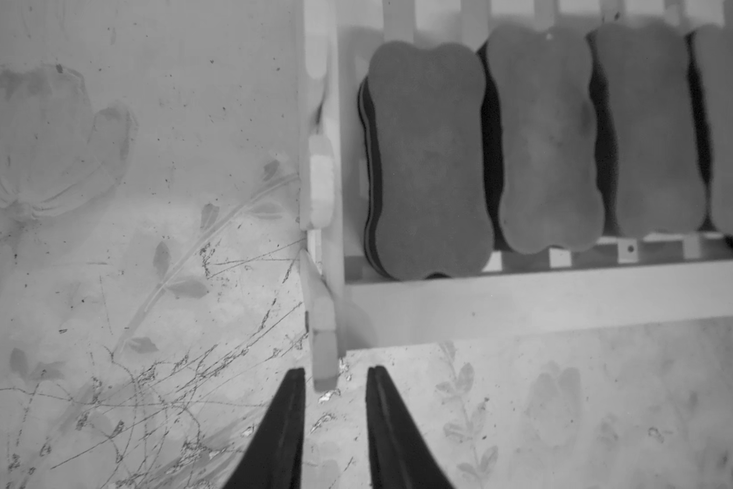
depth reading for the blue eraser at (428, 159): 9.3 cm.
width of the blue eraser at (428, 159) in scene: 3.7 cm.
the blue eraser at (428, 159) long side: 6.8 cm.
